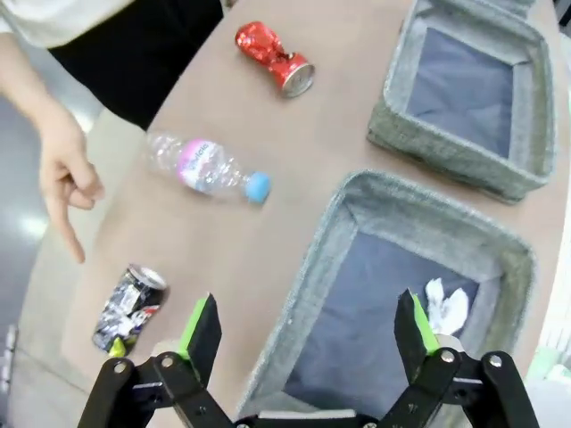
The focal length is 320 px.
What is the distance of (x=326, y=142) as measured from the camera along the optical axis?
1.280 ft

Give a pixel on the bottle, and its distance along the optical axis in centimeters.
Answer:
(206, 168), 34.4 centimeters

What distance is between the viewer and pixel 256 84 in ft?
1.380

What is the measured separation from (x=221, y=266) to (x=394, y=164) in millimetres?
239

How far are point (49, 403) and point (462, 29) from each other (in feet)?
7.447

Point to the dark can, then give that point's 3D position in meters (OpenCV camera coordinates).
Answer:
(128, 308), at (-0.178, 0.100, 0.323)

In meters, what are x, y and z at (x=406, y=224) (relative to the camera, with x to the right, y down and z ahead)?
(0.131, 0.006, 0.345)

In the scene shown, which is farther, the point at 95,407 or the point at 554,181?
the point at 554,181

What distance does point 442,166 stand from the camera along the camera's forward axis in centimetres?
34.4

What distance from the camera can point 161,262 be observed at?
37.4 centimetres

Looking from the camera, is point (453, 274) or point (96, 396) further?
point (453, 274)

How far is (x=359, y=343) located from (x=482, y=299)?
0.152 meters

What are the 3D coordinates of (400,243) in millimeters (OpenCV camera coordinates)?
(124, 28, 346)

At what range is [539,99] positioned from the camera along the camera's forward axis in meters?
0.339

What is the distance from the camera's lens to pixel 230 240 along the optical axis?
372 mm

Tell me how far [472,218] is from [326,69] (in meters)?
0.281

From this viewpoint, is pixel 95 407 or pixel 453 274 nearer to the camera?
pixel 95 407

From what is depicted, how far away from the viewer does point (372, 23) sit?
433mm

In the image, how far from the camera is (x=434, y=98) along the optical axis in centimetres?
38.5
